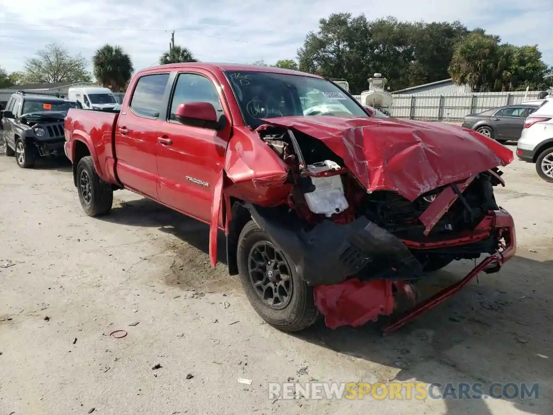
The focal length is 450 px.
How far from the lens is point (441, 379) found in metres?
2.78

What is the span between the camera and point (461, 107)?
27.5m

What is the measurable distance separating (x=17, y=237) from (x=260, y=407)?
4307 mm

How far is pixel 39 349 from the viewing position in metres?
3.09

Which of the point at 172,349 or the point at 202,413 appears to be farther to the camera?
the point at 172,349

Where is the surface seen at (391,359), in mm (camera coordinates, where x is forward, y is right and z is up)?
(2988, 765, -1013)

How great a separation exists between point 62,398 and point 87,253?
8.48 feet

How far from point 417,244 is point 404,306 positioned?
0.43m

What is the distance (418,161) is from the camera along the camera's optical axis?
2.87 m

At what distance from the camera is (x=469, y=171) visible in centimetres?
307

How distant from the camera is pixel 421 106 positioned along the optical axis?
2964 centimetres

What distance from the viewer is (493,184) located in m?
3.73

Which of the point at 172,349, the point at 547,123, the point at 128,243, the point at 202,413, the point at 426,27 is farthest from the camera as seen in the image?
the point at 426,27

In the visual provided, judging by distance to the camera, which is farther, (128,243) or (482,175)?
(128,243)

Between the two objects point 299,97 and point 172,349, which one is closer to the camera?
point 172,349

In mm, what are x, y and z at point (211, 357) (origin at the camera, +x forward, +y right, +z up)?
(3004, -433, -1007)

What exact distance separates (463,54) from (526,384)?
124 ft

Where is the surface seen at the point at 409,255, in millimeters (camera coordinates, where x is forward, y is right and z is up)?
(2811, 836, -302)

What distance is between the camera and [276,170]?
2.82m

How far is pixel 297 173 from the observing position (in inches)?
114

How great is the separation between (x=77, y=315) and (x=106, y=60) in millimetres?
43139

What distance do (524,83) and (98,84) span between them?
38005 millimetres

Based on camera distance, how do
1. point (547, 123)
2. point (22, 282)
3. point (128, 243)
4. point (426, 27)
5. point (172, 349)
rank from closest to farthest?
1. point (172, 349)
2. point (22, 282)
3. point (128, 243)
4. point (547, 123)
5. point (426, 27)
